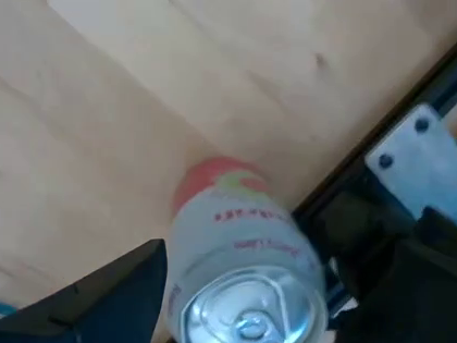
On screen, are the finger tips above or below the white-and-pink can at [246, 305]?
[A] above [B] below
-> A
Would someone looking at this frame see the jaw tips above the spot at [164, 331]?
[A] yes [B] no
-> A
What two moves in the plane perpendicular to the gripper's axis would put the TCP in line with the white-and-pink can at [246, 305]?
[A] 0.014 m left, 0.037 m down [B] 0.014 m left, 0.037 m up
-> A
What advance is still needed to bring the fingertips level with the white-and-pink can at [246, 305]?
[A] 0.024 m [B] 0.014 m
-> A
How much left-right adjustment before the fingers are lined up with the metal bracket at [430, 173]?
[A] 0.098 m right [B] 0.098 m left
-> A
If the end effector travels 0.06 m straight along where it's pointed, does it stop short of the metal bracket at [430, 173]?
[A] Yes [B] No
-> A
